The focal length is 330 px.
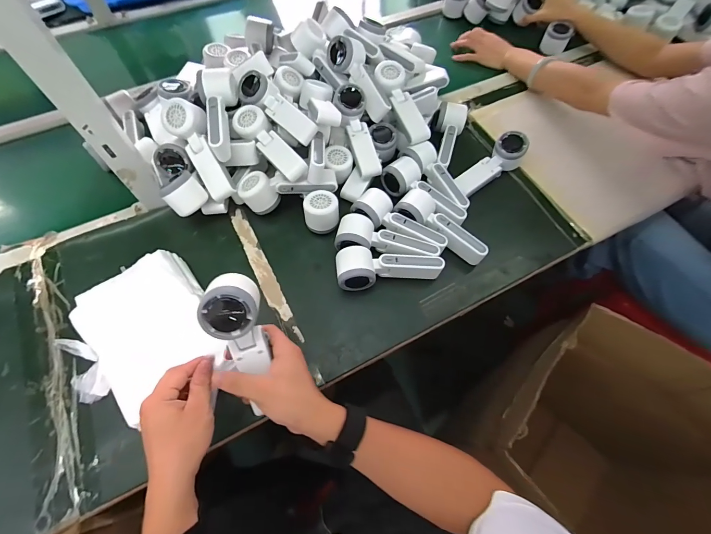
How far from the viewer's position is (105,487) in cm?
41.5

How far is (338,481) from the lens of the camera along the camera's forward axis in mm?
584

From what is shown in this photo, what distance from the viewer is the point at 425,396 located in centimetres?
129.3

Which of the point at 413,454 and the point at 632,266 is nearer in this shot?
the point at 413,454

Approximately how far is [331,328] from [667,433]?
2.357 feet

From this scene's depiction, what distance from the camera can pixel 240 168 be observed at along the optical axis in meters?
0.603

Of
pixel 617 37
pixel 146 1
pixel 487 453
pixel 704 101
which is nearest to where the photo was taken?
pixel 704 101

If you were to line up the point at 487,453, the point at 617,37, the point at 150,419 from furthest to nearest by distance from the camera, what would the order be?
the point at 617,37
the point at 487,453
the point at 150,419

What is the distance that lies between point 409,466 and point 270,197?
447mm

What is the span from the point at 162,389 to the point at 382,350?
0.925 feet

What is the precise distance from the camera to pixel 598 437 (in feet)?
3.112

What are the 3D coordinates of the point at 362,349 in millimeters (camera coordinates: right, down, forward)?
(11, 123, 497)

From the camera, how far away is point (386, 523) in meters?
0.535

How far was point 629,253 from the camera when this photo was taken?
760 mm

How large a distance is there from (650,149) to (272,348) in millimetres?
717

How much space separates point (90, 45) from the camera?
817 mm

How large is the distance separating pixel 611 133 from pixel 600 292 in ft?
1.459

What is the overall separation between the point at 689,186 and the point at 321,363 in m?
0.739

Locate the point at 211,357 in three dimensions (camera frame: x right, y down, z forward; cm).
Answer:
(-16.7, 10.4, 38.6)

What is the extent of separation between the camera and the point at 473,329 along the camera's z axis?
1.328m

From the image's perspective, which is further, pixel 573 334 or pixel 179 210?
pixel 573 334

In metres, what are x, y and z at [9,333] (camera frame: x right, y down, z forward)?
(-0.517, 0.099, 0.498)

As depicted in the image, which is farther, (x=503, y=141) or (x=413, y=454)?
(x=503, y=141)
